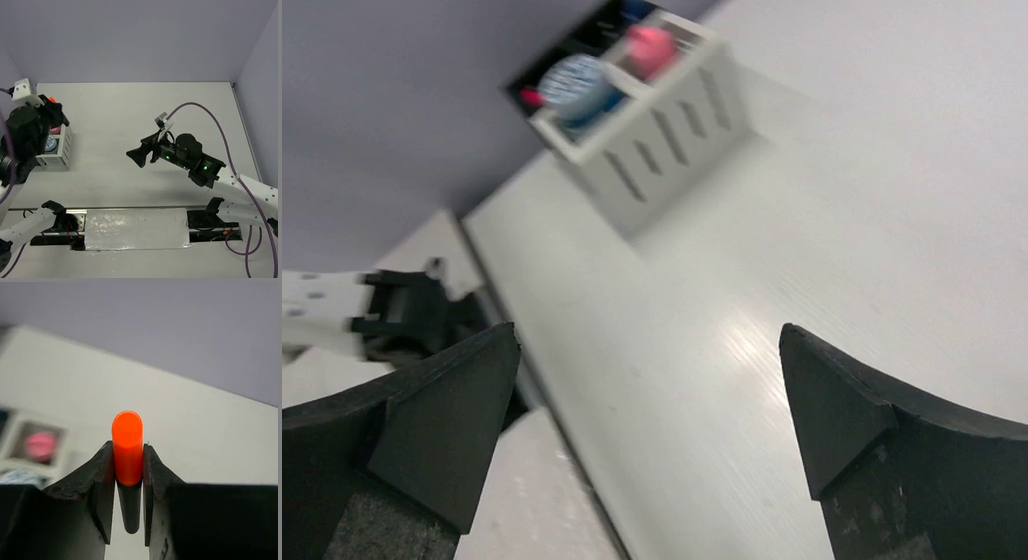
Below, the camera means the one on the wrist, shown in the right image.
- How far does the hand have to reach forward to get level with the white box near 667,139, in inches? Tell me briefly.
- Close to 13.0 inches.
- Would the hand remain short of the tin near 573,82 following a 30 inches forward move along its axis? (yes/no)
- no
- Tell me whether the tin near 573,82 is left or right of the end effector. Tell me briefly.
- For the tin near 573,82, it's left.
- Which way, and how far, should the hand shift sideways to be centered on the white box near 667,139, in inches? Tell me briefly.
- Something like 0.3 inches to the right.
